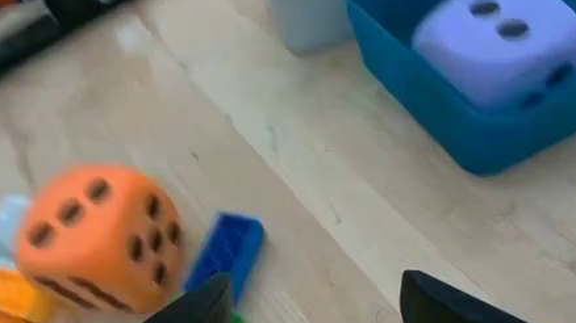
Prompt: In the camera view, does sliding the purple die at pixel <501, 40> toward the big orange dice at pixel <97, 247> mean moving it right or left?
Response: Left.

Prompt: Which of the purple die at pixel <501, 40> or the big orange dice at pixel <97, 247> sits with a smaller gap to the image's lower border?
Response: The big orange dice.

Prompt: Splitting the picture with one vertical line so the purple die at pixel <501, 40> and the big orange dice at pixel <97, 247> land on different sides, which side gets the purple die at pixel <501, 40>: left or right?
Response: Right.

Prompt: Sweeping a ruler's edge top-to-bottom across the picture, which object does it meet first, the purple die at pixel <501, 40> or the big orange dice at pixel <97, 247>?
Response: The purple die.

